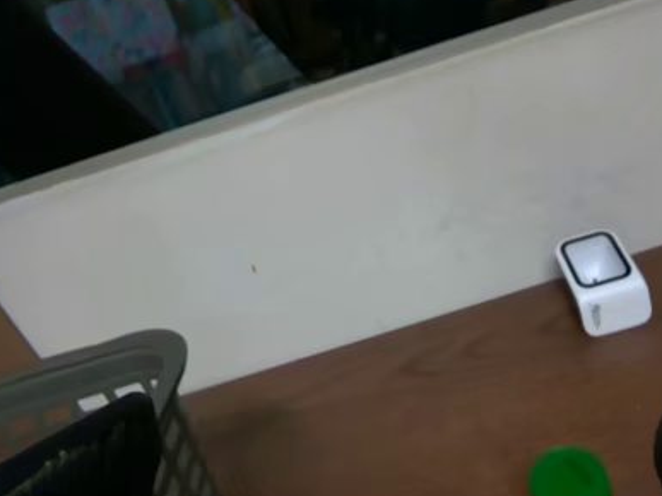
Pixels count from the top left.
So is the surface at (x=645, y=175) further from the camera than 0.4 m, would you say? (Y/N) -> Y
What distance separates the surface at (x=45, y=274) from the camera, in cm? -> 81 cm
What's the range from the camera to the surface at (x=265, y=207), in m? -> 0.76 m
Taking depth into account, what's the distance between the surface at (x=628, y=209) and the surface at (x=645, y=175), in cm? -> 5 cm
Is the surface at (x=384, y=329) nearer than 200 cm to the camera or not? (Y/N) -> Y
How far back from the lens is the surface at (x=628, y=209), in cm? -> 75 cm
